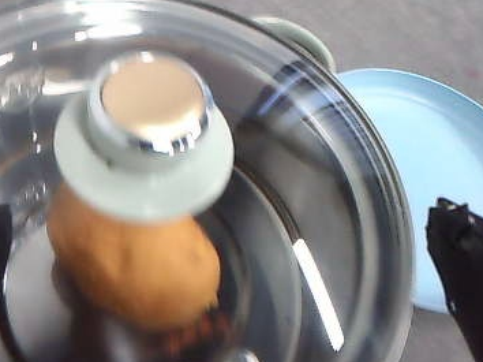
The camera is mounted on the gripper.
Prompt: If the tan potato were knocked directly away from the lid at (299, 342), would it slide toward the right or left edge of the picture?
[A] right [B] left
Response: B

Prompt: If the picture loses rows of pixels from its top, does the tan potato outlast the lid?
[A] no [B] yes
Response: A

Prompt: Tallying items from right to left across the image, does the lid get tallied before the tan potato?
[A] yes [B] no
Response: A

